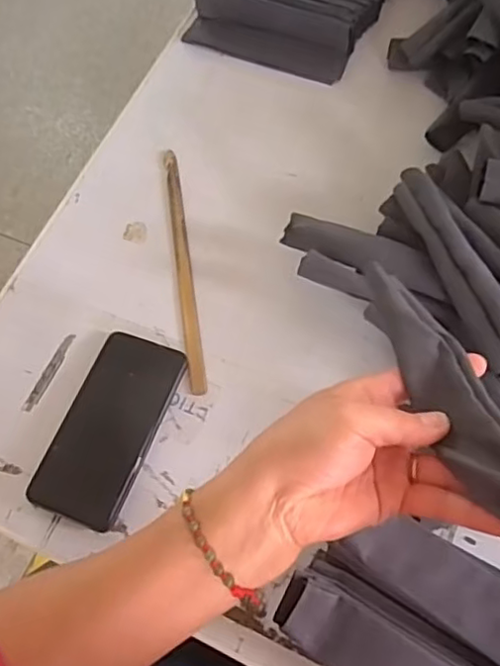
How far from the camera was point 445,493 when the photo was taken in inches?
13.13

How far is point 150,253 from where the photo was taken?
61.0cm

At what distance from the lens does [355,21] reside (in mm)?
674

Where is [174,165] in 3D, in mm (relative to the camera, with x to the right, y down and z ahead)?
(-79, -174, 650)

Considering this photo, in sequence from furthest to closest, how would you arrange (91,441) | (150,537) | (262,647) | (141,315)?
(141,315) > (91,441) > (262,647) > (150,537)

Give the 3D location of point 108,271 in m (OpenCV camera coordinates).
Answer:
(-0.138, -0.060, 0.604)

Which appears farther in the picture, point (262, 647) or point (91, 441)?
point (91, 441)

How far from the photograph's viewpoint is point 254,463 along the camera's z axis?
1.059 feet

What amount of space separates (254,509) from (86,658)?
4.48 inches

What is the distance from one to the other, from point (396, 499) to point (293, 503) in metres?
0.061

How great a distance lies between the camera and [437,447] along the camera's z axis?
0.345 metres

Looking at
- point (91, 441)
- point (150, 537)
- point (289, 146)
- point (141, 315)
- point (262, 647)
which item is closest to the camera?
point (150, 537)

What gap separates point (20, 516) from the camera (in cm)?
51.0

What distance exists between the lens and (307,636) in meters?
0.427

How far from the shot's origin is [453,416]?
350mm

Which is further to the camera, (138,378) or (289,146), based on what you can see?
(289,146)

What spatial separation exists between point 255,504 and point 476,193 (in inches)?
13.87

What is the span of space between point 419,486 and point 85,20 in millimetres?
2006

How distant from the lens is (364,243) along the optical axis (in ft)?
1.810

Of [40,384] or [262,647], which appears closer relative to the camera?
[262,647]

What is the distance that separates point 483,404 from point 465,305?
0.514 feet

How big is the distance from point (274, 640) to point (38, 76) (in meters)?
1.814

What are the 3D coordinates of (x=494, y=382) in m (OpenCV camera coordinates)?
(0.180, 0.037, 0.470)
